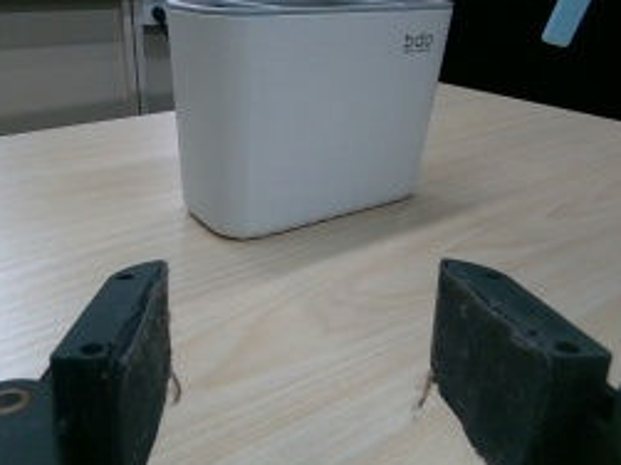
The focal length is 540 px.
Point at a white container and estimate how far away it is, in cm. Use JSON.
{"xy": [305, 102], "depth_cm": 25.6}
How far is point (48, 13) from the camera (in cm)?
140.5
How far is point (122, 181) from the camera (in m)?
0.35
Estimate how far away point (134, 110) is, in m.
1.64
